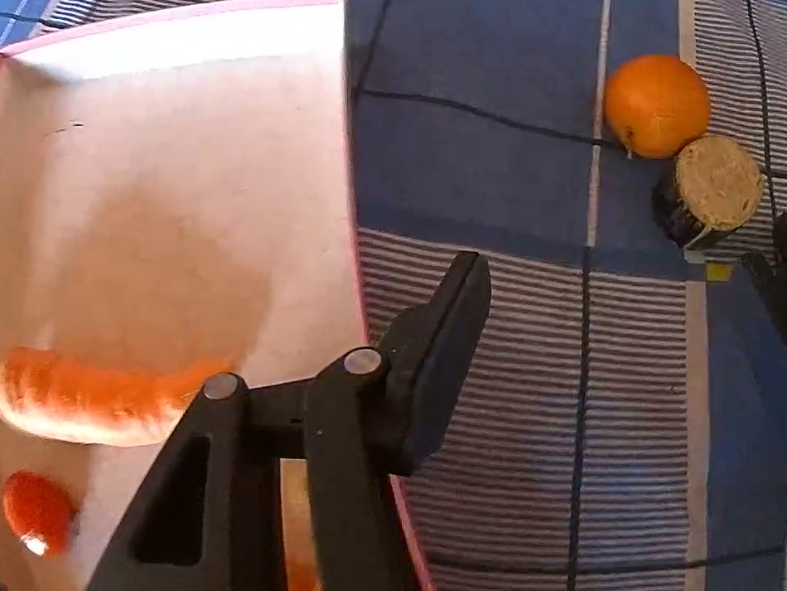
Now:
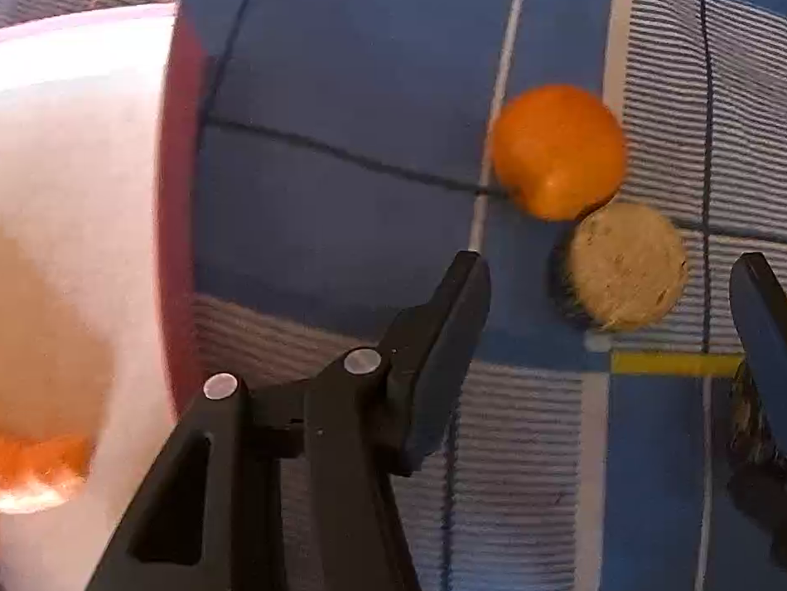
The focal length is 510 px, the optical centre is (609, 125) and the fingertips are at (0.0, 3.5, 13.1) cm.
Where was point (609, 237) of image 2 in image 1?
[703, 160]
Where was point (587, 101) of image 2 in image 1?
[675, 63]
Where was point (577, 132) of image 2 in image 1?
[672, 85]
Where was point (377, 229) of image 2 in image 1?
[515, 170]
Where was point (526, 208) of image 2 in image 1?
[636, 145]
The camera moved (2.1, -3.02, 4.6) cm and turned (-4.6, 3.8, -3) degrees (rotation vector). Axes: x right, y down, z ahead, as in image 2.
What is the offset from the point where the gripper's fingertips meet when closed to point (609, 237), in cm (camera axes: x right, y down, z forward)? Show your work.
Same point in image 1: (703, 160)
Lens distortion: small
Without the rotation = (703, 160) rotated by (4.6, -3.8, 3) degrees = (667, 123)
Shift in y = 123 - 237 = -114 px
Pixels from centre = 123 - 125 = -2 px
Depth = (focal length * move down - pixels from centre * move ahead) / shift = (510 * (-3.02) - (-2) * 4.6) / (-114) = (-1540.2 - (-9.2)) / (-114) = -1531 / (-114) = 13.4 cm
Right of the camera = (x - centre x) * depth / focal length = (609 - 609) * 13.4 / 510 = 0.0 cm
Down from the camera = (y - centre y) * depth / focal length = (237 - 125) * 13.4 / 510 = 2.9 cm
From the fingertips = (right, down, depth) - fingertips = (0.0, 2.9, 13.4) - (0.0, 3.5, 13.1) = (0.0, -0.6, 0.3) cm
Between the fingers? yes
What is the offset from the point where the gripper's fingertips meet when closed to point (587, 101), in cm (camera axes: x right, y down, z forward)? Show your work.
Same point in image 1: (675, 63)
Lens distortion: small
Without the rotation = (675, 63) rotated by (4.6, -3.8, 3) degrees = (646, 24)
Shift in y = 24 - 101 = -77 px
Pixels from centre = 24 - 125 = -101 px
Depth = (focal length * move down - pixels from centre * move ahead) / shift = (510 * (-3.02) - (-101) * 4.6) / (-77) = (-1540.2 - (-464.6)) / (-77) = -1075.6 / (-77) = 14.0 cm
Right of the camera = (x - centre x) * depth / focal length = (587 - 609) * 14.0 / 510 = -0.6 cm
Down from the camera = (y - centre y) * depth / focal length = (101 - 125) * 14.0 / 510 = -0.7 cm
From the fingertips = (right, down, depth) - fingertips = (-0.6, -0.7, 14.0) - (0.0, 3.5, 13.1) = (-0.6, -4.2, 0.9) cm
Between the fingers? no
